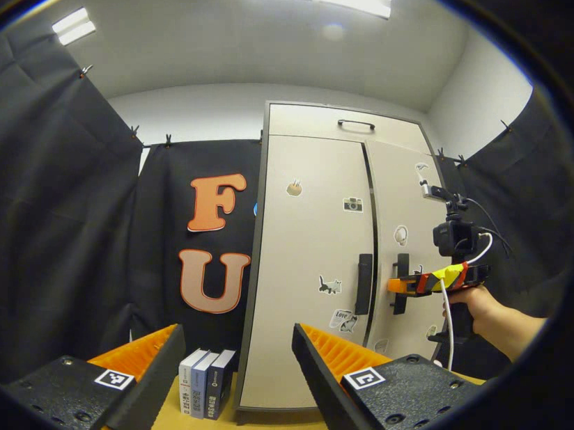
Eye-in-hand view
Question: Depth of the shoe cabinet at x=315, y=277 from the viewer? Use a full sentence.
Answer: The camera is separated from the shoe cabinet at x=315, y=277 by 18.4 inches.

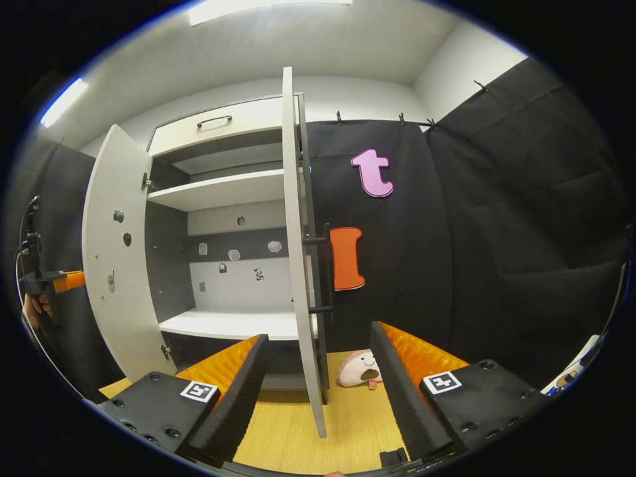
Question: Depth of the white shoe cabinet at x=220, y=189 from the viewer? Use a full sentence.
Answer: The camera is separated from the white shoe cabinet at x=220, y=189 by 19.7 inches.

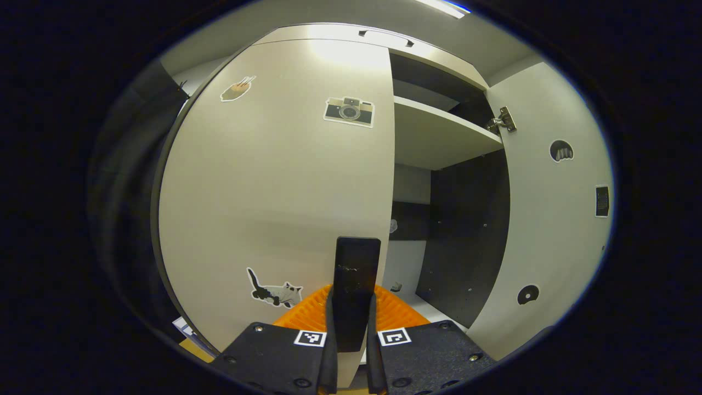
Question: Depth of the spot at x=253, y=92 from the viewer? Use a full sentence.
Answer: The camera is separated from the spot at x=253, y=92 by 6.0 inches.

